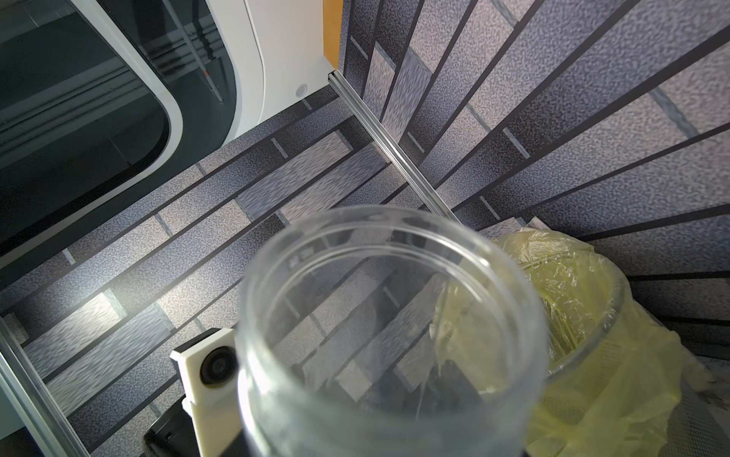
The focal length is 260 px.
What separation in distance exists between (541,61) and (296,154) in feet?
1.98

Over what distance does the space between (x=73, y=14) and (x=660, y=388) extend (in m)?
2.19

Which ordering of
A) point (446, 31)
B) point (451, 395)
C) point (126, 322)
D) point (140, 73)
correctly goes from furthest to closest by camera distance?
point (140, 73)
point (126, 322)
point (446, 31)
point (451, 395)

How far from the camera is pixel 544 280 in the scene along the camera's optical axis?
0.40 m

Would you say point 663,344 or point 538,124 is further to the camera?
point 538,124

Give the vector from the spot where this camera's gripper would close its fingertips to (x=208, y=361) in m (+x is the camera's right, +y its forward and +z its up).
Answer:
(-0.098, 0.059, -0.023)

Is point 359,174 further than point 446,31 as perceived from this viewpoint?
Yes

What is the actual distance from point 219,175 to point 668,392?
860 millimetres

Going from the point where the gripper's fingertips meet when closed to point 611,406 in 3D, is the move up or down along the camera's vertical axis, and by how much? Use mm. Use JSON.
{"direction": "down", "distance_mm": 88}

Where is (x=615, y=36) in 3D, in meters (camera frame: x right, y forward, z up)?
(0.304, 0.314, 0.222)

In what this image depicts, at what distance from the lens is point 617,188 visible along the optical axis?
1.330 feet

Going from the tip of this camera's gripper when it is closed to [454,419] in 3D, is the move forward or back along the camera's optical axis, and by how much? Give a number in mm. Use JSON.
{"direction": "back", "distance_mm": 23}

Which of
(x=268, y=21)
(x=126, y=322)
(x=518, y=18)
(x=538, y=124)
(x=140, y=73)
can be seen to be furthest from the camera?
(x=268, y=21)

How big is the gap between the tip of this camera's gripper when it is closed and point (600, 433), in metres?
0.25

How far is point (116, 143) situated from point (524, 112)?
2.60m

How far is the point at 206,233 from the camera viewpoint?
2.186ft

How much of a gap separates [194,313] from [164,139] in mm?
1822

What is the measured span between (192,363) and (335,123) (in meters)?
0.76

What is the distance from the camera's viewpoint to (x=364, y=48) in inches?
26.18

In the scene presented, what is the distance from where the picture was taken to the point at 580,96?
0.38m

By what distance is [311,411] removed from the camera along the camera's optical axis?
0.14 meters

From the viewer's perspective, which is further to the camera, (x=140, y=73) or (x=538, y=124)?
(x=140, y=73)

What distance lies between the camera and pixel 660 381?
21.3 centimetres

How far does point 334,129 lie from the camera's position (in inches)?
31.34

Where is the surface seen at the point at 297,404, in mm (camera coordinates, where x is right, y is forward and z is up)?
(-21, 75, -48)

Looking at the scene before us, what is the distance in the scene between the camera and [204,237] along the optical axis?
664 millimetres

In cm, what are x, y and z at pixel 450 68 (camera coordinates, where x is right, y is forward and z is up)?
(16.4, 51.1, 30.2)
